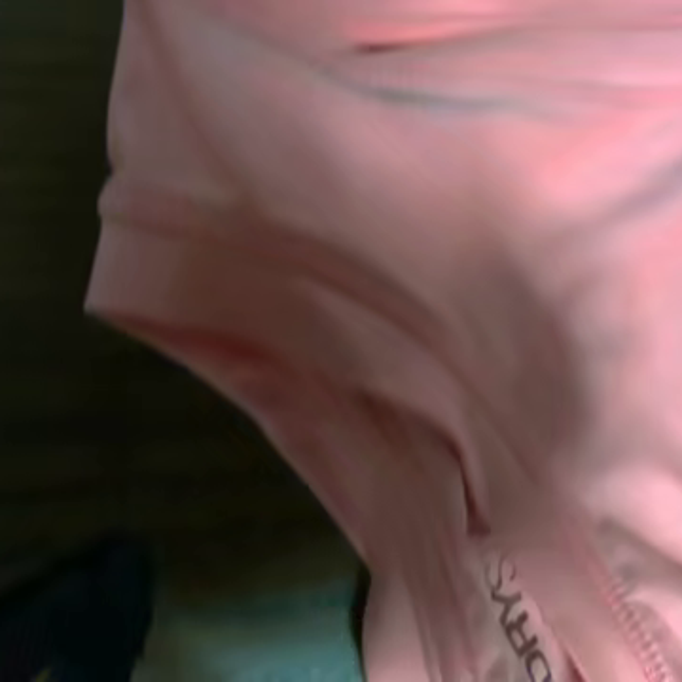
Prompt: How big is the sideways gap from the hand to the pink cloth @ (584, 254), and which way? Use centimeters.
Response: Right by 3.4 centimetres

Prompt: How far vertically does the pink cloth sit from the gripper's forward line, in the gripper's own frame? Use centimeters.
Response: Up by 2.9 centimetres

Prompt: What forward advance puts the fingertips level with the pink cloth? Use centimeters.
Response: 6.2 centimetres

